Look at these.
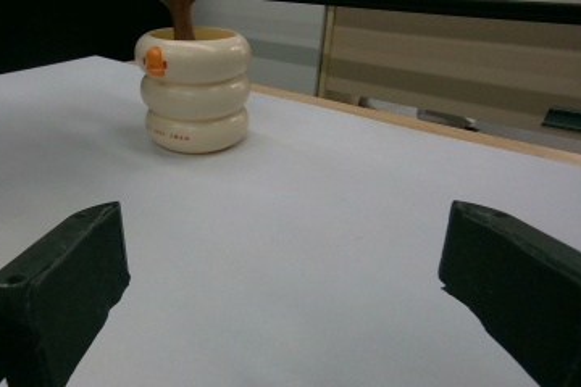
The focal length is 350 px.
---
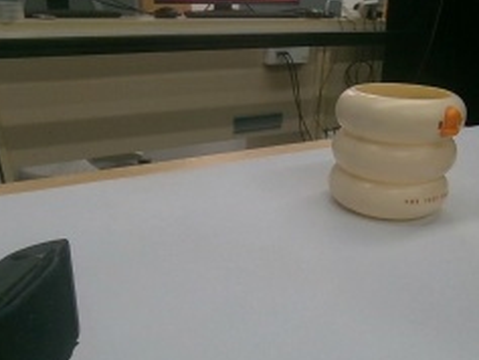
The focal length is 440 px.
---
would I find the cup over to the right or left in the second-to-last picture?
left

